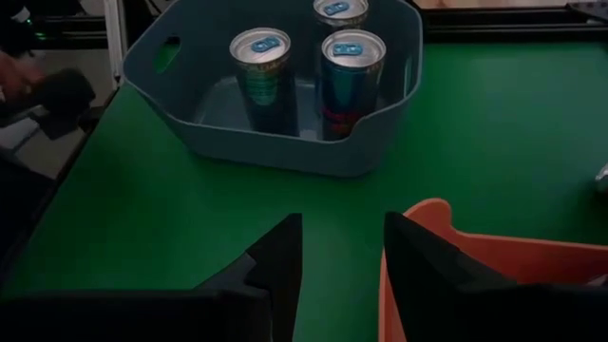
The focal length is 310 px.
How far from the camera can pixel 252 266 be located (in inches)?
2.68

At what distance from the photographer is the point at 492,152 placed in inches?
14.11

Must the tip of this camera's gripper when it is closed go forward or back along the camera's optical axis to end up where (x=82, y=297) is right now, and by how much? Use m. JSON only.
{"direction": "back", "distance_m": 0.072}

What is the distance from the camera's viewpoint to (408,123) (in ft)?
1.28

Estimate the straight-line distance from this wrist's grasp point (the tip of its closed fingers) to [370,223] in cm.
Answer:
21.4

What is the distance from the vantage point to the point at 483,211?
1.032 feet

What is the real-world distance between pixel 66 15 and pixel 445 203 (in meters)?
0.71

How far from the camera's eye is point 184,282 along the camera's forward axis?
0.942 ft

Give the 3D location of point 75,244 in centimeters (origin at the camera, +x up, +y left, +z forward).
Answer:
(-7.3, 23.7, 31.5)

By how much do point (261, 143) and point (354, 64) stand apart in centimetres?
11.5

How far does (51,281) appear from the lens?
29.4 centimetres

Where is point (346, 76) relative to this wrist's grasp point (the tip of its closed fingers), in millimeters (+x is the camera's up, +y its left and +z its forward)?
(96, -21, 140)

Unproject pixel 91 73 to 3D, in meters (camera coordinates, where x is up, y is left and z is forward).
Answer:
(0.162, 0.350, 0.500)

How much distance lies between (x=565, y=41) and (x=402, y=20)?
1.095 ft

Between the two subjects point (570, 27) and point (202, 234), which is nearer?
point (202, 234)

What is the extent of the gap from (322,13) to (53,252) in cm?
35.5

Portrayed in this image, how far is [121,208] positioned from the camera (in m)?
0.34

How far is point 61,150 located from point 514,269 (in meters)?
0.51

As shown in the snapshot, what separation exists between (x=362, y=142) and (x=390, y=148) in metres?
0.11

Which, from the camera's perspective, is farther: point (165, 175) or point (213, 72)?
point (213, 72)

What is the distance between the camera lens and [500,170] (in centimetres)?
34.3

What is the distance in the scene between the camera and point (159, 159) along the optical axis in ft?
1.24

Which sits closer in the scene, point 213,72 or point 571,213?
point 571,213

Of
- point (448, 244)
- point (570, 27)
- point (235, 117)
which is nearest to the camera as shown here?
point (448, 244)

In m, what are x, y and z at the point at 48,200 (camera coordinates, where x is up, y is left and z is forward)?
(-0.031, 0.292, 0.348)

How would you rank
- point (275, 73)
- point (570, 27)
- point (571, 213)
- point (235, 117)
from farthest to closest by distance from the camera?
point (570, 27)
point (235, 117)
point (571, 213)
point (275, 73)

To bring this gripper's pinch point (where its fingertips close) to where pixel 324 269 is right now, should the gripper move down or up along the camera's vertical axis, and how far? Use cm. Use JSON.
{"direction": "down", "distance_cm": 7.0}
